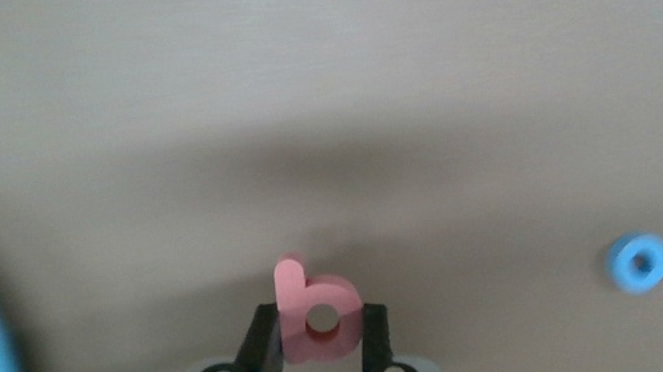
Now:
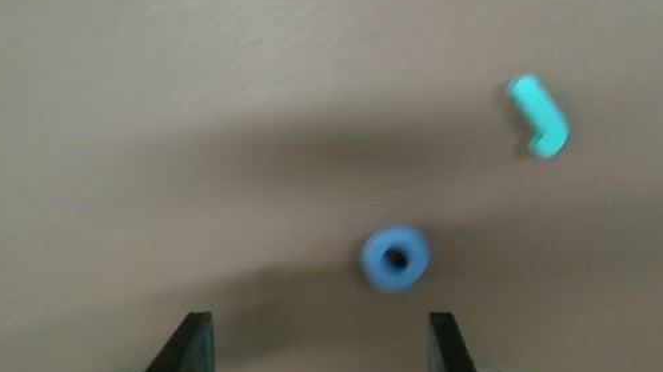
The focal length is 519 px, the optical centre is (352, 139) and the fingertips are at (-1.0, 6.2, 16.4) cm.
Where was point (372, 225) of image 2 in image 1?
[617, 232]
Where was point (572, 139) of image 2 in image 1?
out of view
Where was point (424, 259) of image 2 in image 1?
out of view
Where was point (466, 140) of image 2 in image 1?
out of view
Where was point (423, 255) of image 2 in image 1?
out of view
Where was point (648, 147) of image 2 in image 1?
out of view
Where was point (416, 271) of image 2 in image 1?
[658, 275]
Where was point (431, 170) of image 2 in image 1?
out of view
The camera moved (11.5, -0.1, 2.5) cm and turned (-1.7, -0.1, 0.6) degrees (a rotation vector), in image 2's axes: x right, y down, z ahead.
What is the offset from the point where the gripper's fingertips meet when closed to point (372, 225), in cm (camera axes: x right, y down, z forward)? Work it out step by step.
Match in image 1: (617, 232)
Lens distortion: small
With the camera's turn undone = (617, 232) rotated by (1.7, 0.1, -0.6) degrees = (618, 213)
Shift in x = 618 - 372 = 246 px
Pixels from centre = 618 - 352 = 266 px
Depth = (focal length × move right - pixels from centre × move ahead) / shift = (519 × 11.5 - 266 × 2.5) / 246 = (5968.5 - 665) / 246 = 5303.5 / 246 = 21.6 cm
Right of the camera = (x - centre x) × depth / focal length = (372 - 352) × 21.6 / 519 = 0.8 cm
Down from the camera = (y - centre y) × depth / focal length = (225 - 139) × 21.6 / 519 = 3.6 cm
Offset = (right, down, depth) - fingertips = (0.8, 3.6, 21.6) - (-1.0, 6.2, 16.4) = (1.8, -2.6, 5.2) cm
Between the fingers? no
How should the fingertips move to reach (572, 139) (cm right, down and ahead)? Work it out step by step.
Match in image 1: out of view, so can't triangulate
Depth by eye ≈ 21.7 cm
Right of the camera = (x - centre x) × depth / focal length = (572 - 352) × 21.7 / 519 = 9.2 cm
Down from the camera = (y - centre y) × depth / focal length = (139 - 139) × 21.7 / 519 = 0.0 cm
Offset = (right, down, depth) - fingertips = (9.2, 0.0, 21.7) - (-1.0, 6.2, 16.4) = (10.2, -6.2, 5.3) cm
Between the fingers? no
